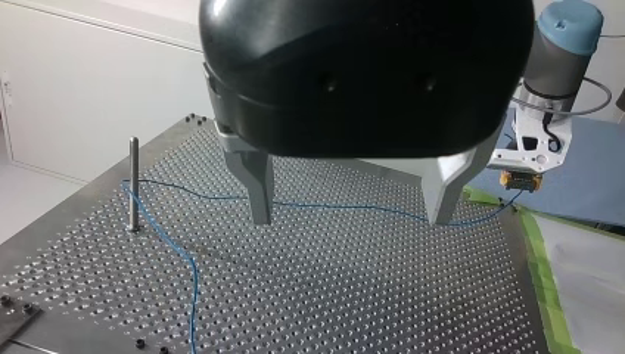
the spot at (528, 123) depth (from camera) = 26.2 inches
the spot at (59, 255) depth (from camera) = 24.5 inches
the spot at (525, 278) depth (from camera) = 31.9 inches
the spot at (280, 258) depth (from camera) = 28.0 inches
